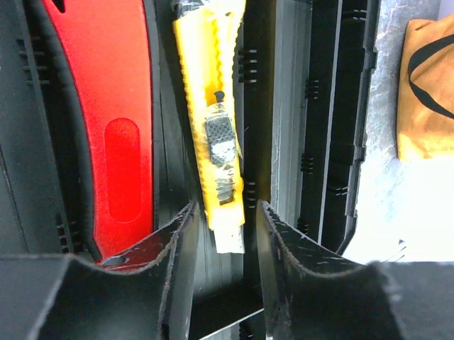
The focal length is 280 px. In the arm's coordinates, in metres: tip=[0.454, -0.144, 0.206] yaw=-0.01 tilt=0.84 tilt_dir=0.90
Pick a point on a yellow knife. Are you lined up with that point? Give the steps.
Yellow knife: pixel (216, 135)
Going straight down, the gripper lands at: (224, 205)
Offset right in the picture ≈ -0.007 m
Offset up in the picture ≈ 0.039 m
Picture right, in the arm's axes = (cos(yaw), sin(yaw)) = (cos(-0.01), sin(-0.01)) = (1.000, -0.010)
Picture up, in the arm's axes = (-sin(yaw), cos(yaw)) = (0.010, 1.000)
Move = offset right · picture right + offset up · picture up = -0.007 · (1.000, -0.010) + 0.039 · (0.010, 1.000) = (-0.007, 0.039) m
Target = tip + move = (0.454, -0.144) + (-0.007, 0.039) = (0.447, -0.105) m
Distance to move = √((-0.007)² + 0.039²) = 0.040 m
Lined up (within 0.02 m)? 0.040 ≥ 0.02, so no
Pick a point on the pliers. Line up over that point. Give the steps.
Pliers: pixel (117, 120)
Going straight down, the gripper lands at: (224, 205)
Offset right in the picture ≈ -0.052 m
Offset up in the picture ≈ 0.047 m
Picture right, in the arm's axes = (cos(yaw), sin(yaw)) = (cos(-0.01), sin(-0.01)) = (1.000, -0.010)
Picture up, in the arm's axes = (-sin(yaw), cos(yaw)) = (0.010, 1.000)
Move = offset right · picture right + offset up · picture up = -0.052 · (1.000, -0.010) + 0.047 · (0.010, 1.000) = (-0.052, 0.048) m
Target = tip + move = (0.454, -0.144) + (-0.052, 0.048) = (0.402, -0.096) m
Distance to move = √((-0.052)² + 0.048²) = 0.071 m
Lined up to begin with (within 0.02 m)? 0.071 ≥ 0.02, so no
